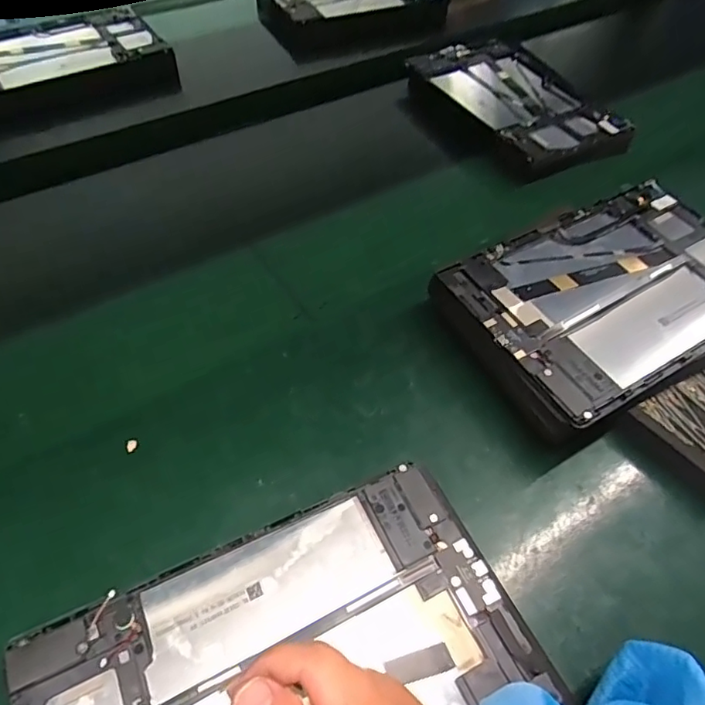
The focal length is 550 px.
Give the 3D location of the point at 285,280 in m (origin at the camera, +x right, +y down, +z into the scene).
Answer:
(-0.058, -0.062, 0.476)

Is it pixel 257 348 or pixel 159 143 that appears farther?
pixel 159 143

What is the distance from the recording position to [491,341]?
14.99 inches

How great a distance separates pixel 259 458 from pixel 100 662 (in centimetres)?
13.9

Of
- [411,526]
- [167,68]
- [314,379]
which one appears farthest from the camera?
[167,68]

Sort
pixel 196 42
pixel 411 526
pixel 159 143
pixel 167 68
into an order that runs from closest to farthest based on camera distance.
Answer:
pixel 411 526, pixel 159 143, pixel 167 68, pixel 196 42

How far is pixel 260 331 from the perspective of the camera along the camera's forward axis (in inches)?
17.17

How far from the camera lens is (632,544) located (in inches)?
13.49

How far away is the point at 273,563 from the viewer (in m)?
0.310

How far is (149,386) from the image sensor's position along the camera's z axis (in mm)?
392

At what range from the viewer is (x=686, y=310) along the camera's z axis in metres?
0.397

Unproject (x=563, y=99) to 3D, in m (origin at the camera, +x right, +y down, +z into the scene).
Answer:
(0.244, -0.294, 0.641)

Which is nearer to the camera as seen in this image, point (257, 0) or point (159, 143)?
point (159, 143)

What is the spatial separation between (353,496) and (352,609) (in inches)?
2.51

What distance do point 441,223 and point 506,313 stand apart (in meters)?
0.156

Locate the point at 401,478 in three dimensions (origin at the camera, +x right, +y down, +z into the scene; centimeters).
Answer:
(3.0, 7.8, 34.2)

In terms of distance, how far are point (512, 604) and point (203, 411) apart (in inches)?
9.04

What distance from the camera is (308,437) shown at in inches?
14.87

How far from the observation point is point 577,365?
36.0 cm

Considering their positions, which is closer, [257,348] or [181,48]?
[257,348]

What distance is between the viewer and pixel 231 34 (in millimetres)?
774

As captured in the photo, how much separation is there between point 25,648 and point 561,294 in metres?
0.392

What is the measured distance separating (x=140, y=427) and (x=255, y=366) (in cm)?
9.1
